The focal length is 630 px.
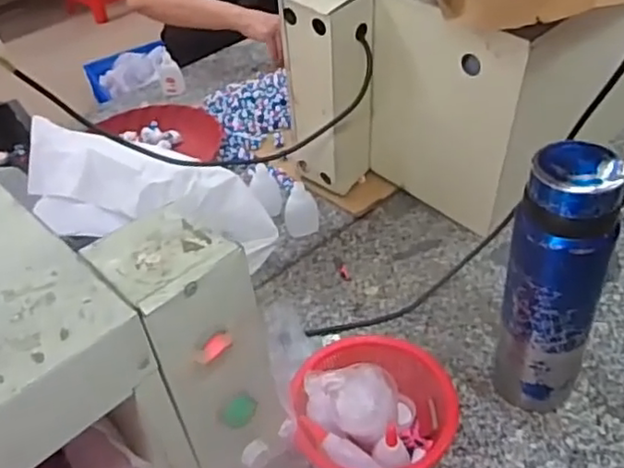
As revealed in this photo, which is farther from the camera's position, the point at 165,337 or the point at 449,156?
the point at 449,156

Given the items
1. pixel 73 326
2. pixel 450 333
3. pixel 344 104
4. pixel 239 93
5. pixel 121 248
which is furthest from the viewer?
pixel 239 93

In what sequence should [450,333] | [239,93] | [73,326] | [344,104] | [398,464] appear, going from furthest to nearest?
[239,93] > [344,104] > [450,333] > [398,464] > [73,326]

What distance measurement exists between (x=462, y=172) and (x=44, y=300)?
0.56 m

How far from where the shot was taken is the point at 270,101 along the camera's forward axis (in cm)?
109.3

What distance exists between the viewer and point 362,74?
778mm

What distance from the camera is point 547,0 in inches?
22.58

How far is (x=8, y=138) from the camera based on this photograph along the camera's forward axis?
3.449ft

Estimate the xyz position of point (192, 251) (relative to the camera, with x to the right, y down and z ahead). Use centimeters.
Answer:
(-8.2, 1.2, 43.4)

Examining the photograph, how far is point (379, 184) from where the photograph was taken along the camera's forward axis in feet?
3.03

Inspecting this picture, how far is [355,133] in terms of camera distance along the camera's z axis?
0.91 m

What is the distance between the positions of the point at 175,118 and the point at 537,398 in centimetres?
73.8

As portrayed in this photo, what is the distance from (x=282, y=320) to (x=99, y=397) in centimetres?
32.8

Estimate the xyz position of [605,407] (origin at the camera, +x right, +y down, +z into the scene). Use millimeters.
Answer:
(287, 170, 637)

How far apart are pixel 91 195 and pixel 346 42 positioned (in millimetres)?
363

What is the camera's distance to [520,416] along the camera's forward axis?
0.64 m

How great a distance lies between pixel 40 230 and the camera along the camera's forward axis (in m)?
0.45

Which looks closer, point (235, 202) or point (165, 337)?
point (165, 337)

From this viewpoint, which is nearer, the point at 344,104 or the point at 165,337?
the point at 165,337

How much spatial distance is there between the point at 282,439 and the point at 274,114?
0.64m

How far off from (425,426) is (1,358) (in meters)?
0.40

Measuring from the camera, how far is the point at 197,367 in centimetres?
45.4

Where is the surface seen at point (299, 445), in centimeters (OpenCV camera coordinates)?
(-1.1, 18.5, 56.1)
